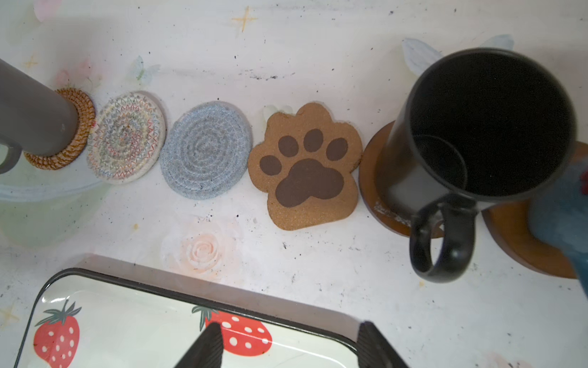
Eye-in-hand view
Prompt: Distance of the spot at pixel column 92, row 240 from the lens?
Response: Approximately 0.270 meters

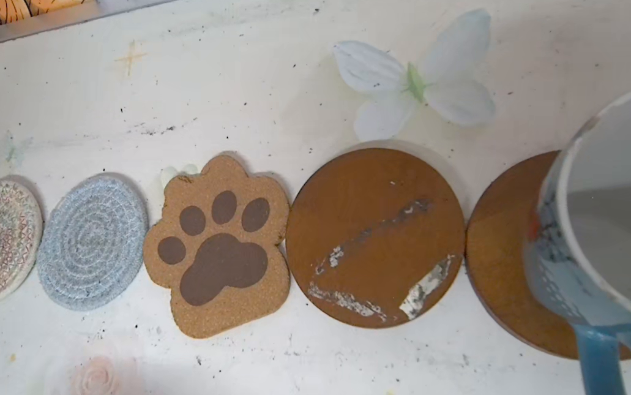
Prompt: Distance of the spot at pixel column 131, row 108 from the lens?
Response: Approximately 0.355 meters

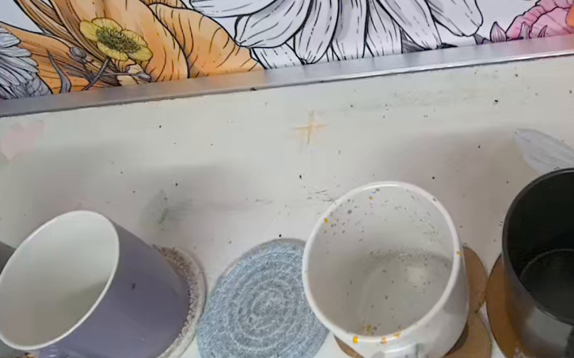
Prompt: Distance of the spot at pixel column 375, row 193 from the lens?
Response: Approximately 0.289 meters

